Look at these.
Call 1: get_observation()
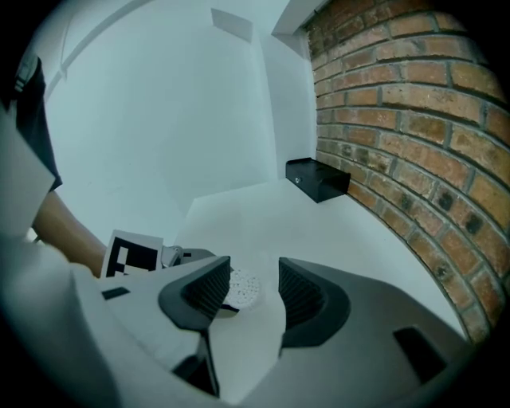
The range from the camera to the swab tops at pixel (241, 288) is 14.0 centimetres.
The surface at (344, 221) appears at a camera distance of 28.7 centimetres.
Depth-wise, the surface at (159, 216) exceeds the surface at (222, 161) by 11.7 centimetres.
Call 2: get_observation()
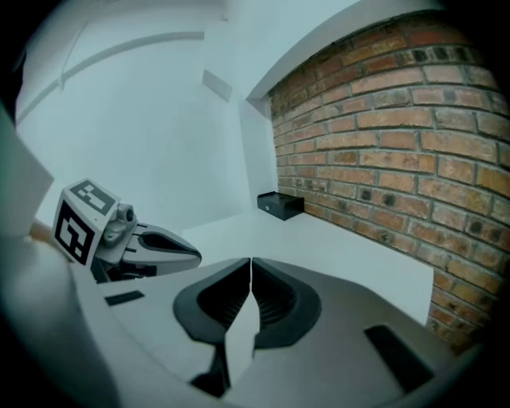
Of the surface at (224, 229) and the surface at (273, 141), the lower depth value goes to the surface at (224, 229).
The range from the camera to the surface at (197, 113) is 60.4 centimetres.
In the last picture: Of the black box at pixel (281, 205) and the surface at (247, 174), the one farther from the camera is the surface at (247, 174).
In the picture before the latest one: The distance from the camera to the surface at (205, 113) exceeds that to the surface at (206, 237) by 16.5 centimetres.
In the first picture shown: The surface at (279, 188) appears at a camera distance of 49.3 centimetres.
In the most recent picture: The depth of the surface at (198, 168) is 68.9 centimetres.
